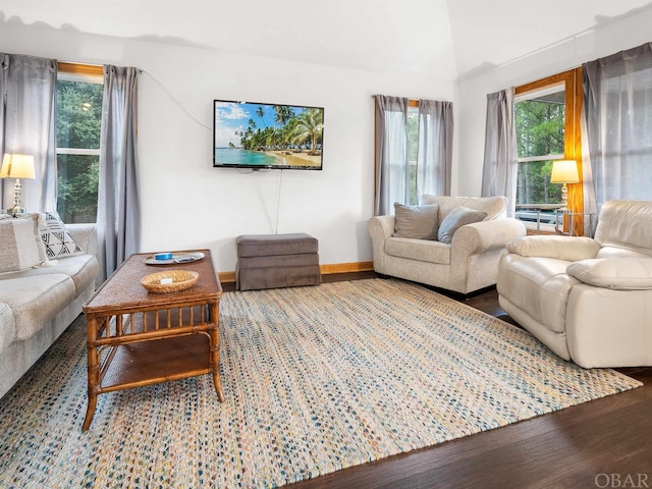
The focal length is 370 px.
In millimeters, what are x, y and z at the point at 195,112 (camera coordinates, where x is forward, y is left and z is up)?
(3783, 1336, 1346)

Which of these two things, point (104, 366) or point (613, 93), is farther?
point (613, 93)

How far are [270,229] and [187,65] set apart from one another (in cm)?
185

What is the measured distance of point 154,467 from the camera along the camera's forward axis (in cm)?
121

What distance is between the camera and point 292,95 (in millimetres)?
4117

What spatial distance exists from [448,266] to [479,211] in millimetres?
708

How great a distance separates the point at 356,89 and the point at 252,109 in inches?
51.1

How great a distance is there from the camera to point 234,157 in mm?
3861

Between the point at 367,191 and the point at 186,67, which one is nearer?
the point at 186,67

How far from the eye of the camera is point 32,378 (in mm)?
1805

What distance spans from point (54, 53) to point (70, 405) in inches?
129

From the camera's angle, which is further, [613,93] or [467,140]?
[467,140]

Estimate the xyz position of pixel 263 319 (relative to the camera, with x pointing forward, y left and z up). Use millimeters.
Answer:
(2697, 456, -545)

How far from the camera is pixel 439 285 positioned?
11.2 feet

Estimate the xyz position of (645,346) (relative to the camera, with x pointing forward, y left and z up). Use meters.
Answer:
(1.88, -1.62, -0.52)

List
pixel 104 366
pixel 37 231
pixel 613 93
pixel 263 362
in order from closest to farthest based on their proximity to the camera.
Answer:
1. pixel 104 366
2. pixel 263 362
3. pixel 37 231
4. pixel 613 93

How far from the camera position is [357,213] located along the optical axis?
14.7ft

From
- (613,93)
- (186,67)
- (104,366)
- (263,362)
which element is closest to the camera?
(104,366)

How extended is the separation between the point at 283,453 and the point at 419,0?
4.08 meters

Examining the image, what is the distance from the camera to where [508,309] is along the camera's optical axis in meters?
2.54

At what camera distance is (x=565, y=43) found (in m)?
3.57

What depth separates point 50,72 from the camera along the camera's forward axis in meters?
3.26

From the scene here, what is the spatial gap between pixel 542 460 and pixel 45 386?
2102 mm
